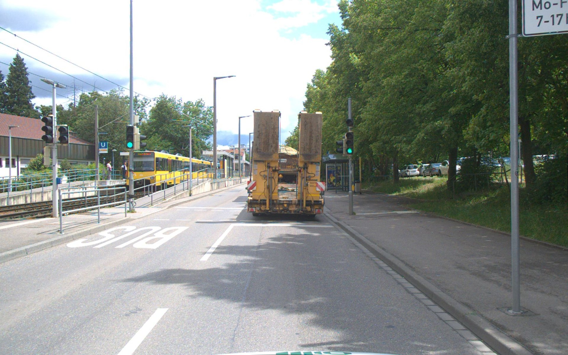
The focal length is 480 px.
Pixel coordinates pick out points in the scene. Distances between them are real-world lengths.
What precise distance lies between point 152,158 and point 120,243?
113 ft

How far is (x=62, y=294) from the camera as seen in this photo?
5.97m

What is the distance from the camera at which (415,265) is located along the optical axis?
25.3 ft

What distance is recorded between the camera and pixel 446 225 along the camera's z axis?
1301 centimetres

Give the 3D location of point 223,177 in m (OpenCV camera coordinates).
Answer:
(-6.72, 0.29, 49.51)

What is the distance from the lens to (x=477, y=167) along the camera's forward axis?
2387cm

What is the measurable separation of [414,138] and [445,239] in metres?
7.83

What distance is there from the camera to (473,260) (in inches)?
315

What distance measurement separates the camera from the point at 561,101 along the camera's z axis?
1539 cm

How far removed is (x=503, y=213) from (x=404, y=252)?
225 inches

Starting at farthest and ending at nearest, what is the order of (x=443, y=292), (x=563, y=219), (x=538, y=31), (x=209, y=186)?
(x=209, y=186) > (x=563, y=219) > (x=443, y=292) > (x=538, y=31)

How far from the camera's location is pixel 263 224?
47.3ft

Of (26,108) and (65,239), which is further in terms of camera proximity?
(26,108)

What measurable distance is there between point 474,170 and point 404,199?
366cm

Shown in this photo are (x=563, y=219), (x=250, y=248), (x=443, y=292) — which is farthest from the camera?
(x=563, y=219)

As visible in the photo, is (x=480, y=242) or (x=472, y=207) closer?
(x=480, y=242)

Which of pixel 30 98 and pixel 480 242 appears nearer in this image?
pixel 480 242

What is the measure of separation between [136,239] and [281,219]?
5865 millimetres

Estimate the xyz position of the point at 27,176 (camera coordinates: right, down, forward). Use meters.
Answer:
(-20.40, 0.12, 37.32)

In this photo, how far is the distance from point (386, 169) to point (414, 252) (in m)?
36.1

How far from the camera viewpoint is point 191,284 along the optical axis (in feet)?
21.7

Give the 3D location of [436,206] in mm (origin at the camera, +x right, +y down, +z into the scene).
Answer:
(5917, 1195, 19152)

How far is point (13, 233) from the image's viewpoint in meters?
10.9
